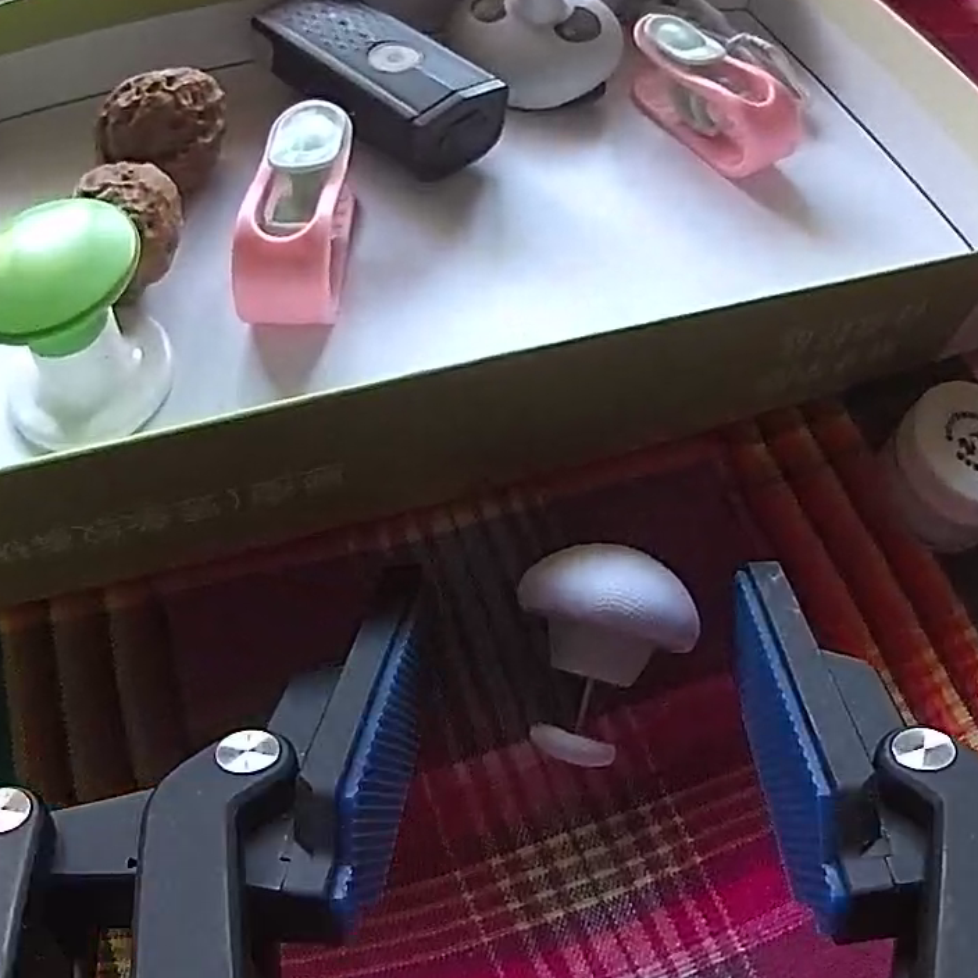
Which horizontal direction in the frame leads the small grey mushroom-shaped knob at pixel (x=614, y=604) to the black remote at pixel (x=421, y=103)?
1) left
2) right
Answer:
1
How does the black remote compare with the small grey mushroom-shaped knob in distance from the camera? Choose farther or closer.
1) farther
2) closer
Answer:
1
With respect to the picture, does the black remote head down or up to reach the small grey mushroom-shaped knob?
1) down
2) up
Answer:
1
Is the small grey mushroom-shaped knob too wide for a parallel gripper with a 3 cm stroke?
1) No
2) Yes
Answer:
1
